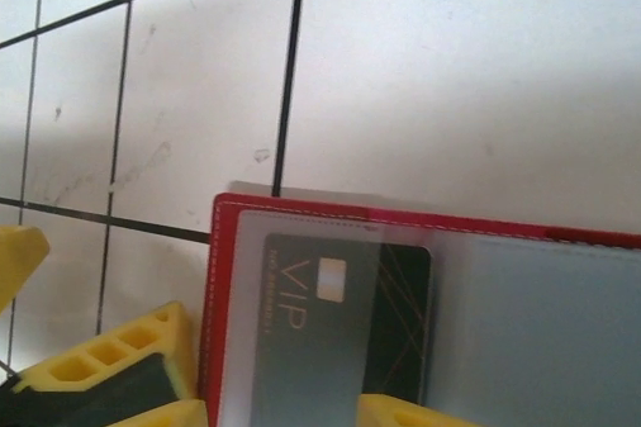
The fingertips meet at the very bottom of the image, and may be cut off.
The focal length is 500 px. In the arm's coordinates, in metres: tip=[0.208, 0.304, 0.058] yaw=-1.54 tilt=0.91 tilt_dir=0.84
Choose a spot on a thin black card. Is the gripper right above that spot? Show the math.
Thin black card: pixel (340, 349)
Spot straight below the gripper: (396, 391)
Error right in the picture ≈ -0.016 m
Error up in the picture ≈ 0.009 m
Picture right, in the arm's axes = (cos(yaw), sin(yaw)) = (cos(-1.54), sin(-1.54)) = (0.031, -1.000)
Picture up, in the arm's axes = (-sin(yaw), cos(yaw)) = (1.000, 0.031)
Move = error right * picture right + error up * picture up = -0.016 * (0.031, -1.000) + 0.009 * (1.000, 0.031) = (0.009, 0.016) m
Goal = tip + move = (0.208, 0.304) + (0.009, 0.016) = (0.217, 0.320) m
Length of the move = sqrt(0.009^2 + 0.016^2) = 0.018 m
Lined up (within 0.02 m)? 0.018 < 0.02, so yes
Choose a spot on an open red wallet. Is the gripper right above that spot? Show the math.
Open red wallet: pixel (549, 336)
Spot straight below the gripper: (396, 391)
Error right in the picture ≈ 0.035 m
Error up in the picture ≈ 0.014 m
Picture right, in the arm's axes = (cos(yaw), sin(yaw)) = (cos(-1.54), sin(-1.54)) = (0.031, -1.000)
Picture up, in the arm's axes = (-sin(yaw), cos(yaw)) = (1.000, 0.031)
Move = error right * picture right + error up * picture up = 0.035 * (0.031, -1.000) + 0.014 * (1.000, 0.031) = (0.015, -0.035) m
Goal = tip + move = (0.208, 0.304) + (0.015, -0.035) = (0.223, 0.269) m
Length of the move = sqrt(0.015^2 + (-0.035)^2) = 0.038 m
Lined up (within 0.02 m)? 0.038 >= 0.02, so no
